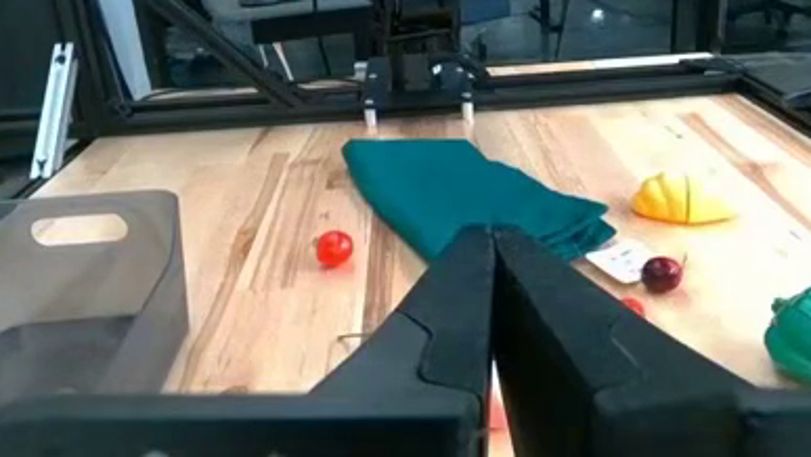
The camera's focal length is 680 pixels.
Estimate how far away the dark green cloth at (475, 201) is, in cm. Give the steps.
True size ≈ 17.6 cm
Edges: (369, 201), (596, 201)
Size in the image = 596 - 369 = 227 px
Depth = focal length × true size / size in the image = 680 × 17.6 / 227 = 52.7 cm
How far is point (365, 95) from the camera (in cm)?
76.4
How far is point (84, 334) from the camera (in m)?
0.408
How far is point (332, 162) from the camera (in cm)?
65.3
